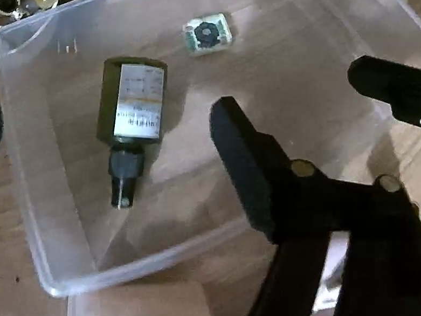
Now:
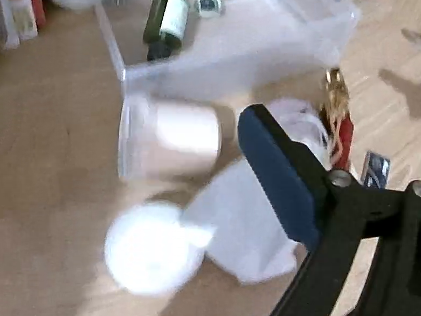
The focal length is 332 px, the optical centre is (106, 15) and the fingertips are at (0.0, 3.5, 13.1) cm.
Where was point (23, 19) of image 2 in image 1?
out of view
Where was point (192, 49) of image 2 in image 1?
[182, 124]
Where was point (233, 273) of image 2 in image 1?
out of view
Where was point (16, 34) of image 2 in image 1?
out of view
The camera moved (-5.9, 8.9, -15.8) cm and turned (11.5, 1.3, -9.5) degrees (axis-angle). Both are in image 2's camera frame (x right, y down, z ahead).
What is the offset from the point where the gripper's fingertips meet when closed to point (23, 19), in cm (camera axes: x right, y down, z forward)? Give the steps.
Same point in image 1: out of view, so can't triangulate
Estimated depth ≈ 36.8 cm
Right of the camera ≈ -9.4 cm
Down from the camera ≈ 0.4 cm
Offset = (right, down, depth) - fingertips = (-9.4, 0.4, 36.8) - (0.0, 3.5, 13.1) = (-9.4, -3.1, 23.7) cm
Between the fingers? no
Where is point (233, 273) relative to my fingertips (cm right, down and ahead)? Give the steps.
Same point in image 1: out of view, so can't triangulate
Estimated depth ≈ 15.3 cm
Right of the camera ≈ 8.1 cm
Down from the camera ≈ 16.5 cm
Offset = (right, down, depth) - fingertips = (8.1, 16.5, 15.3) - (0.0, 3.5, 13.1) = (8.1, 13.0, 2.2) cm
Between the fingers? no
